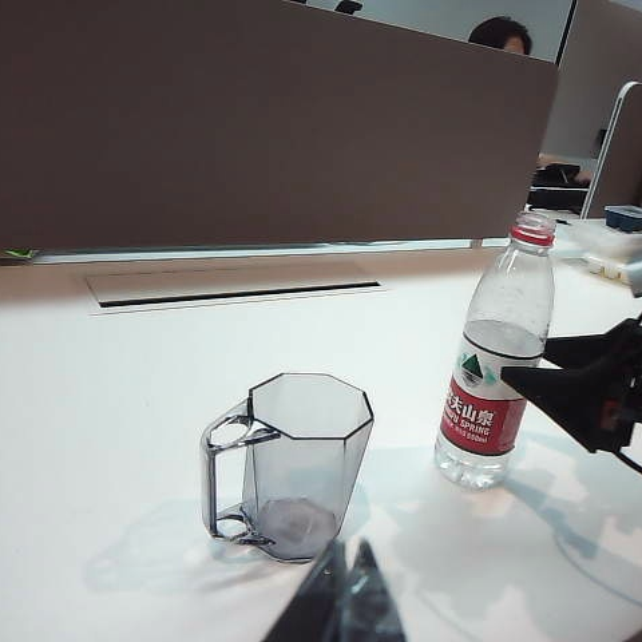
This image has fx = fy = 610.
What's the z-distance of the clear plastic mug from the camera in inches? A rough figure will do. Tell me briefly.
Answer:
The clear plastic mug is at a depth of 16 inches.
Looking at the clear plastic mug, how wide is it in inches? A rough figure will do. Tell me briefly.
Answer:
A gripper closing on the clear plastic mug needs an opening of about 4 inches.
